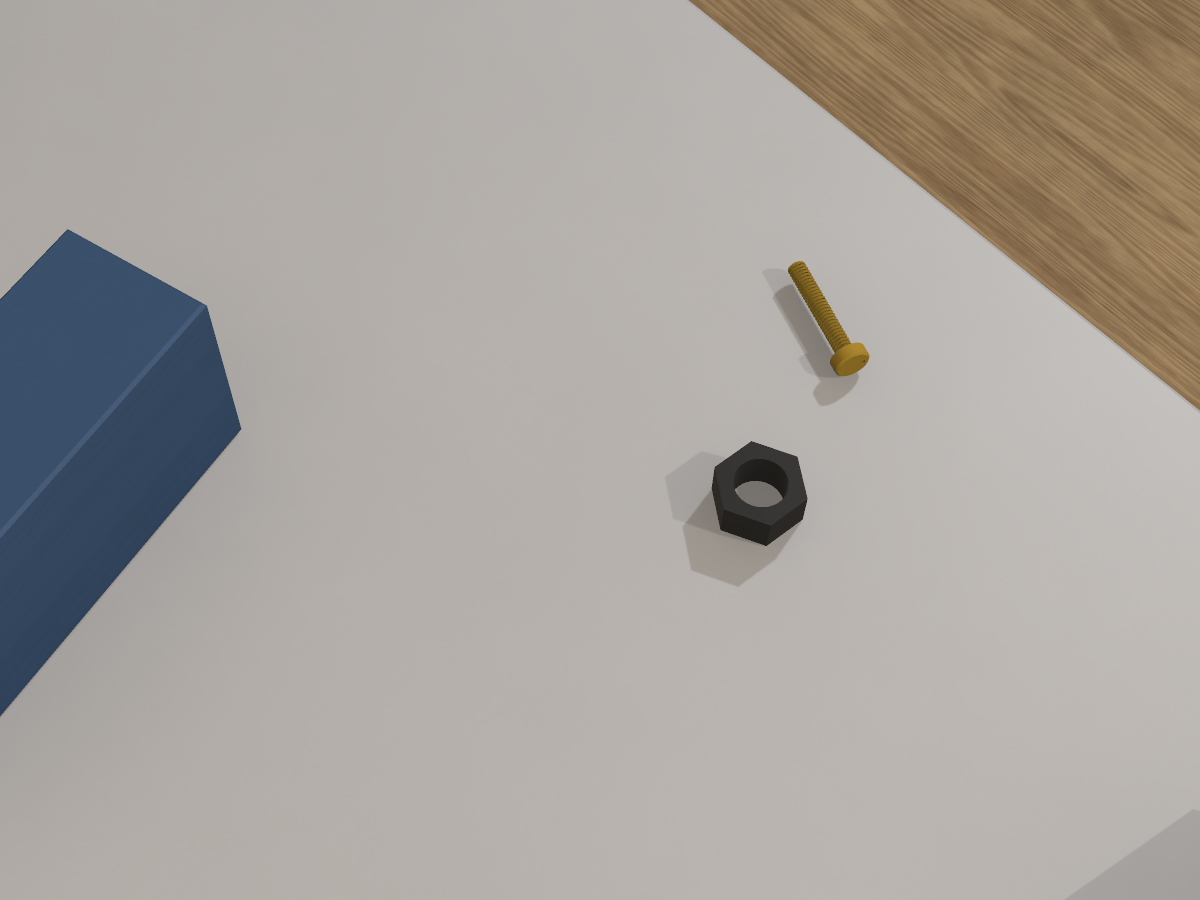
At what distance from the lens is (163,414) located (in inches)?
13.13

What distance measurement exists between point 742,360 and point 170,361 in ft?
0.377

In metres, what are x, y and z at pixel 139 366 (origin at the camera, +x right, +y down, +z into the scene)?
(-0.079, -0.014, 0.321)

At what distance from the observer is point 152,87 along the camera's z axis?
16.12 inches

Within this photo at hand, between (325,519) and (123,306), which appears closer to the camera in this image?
(123,306)

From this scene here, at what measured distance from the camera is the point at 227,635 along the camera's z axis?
34.3 cm

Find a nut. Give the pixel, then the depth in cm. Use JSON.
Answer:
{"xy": [766, 471], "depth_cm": 35.8}

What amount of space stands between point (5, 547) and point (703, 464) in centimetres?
13.1

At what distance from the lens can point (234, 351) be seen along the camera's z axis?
1.229 feet

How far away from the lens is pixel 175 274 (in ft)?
1.260

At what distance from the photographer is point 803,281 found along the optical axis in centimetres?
38.0

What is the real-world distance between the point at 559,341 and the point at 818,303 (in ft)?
0.173

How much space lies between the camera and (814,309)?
1.237 feet

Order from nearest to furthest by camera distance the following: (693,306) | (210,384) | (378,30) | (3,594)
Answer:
(3,594), (210,384), (693,306), (378,30)

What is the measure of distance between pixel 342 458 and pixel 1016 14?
1.322 metres

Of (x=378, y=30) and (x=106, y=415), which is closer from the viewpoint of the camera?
(x=106, y=415)

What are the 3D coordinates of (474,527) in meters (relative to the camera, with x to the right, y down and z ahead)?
(-0.024, 0.015, 0.356)

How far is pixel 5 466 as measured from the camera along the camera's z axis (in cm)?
31.1
